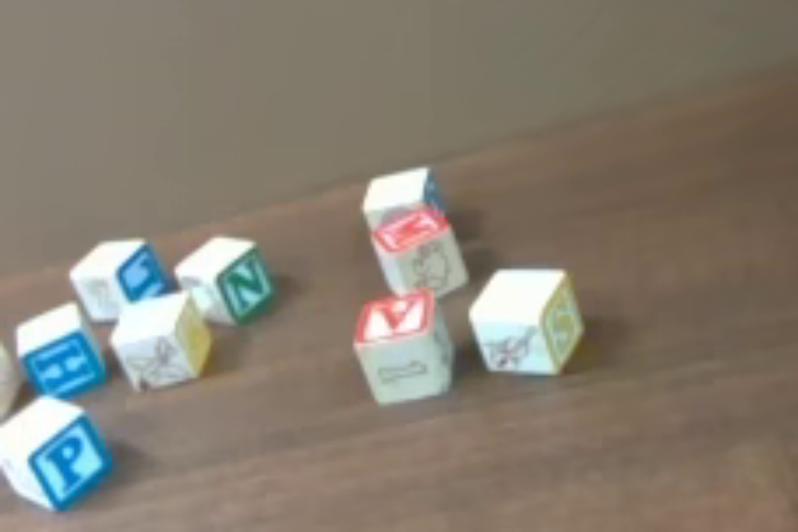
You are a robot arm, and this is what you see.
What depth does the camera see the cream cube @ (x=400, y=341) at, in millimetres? About 440 millimetres from the camera.
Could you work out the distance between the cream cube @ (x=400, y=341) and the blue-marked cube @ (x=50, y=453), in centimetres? Roughly 14.6 centimetres.
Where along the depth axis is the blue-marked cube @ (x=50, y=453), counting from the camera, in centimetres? The camera is 44.7 centimetres from the blue-marked cube @ (x=50, y=453).
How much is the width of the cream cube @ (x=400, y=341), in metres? 0.037 metres wide.
